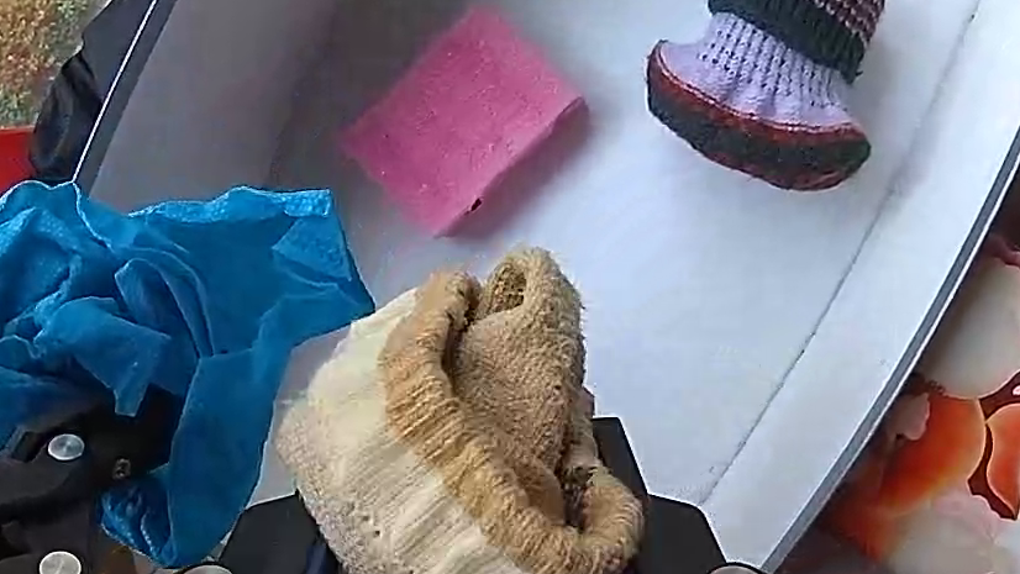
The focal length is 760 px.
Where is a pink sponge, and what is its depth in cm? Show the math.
Location: (480, 99)
Edges: (385, 190), (533, 46)
Size in the image = √((533 − 385)² + (190 − 46)²) = 206 px
Physical size ≈ 6.7 cm
Depth = focal length × physical size ÷ size in the image = 760 × 6.7 ÷ 206 = 24.7 cm
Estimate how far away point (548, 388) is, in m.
0.10
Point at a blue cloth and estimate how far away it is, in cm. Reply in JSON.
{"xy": [63, 299], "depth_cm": 13.3}
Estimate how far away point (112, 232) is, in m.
0.14
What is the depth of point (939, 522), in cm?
16.1
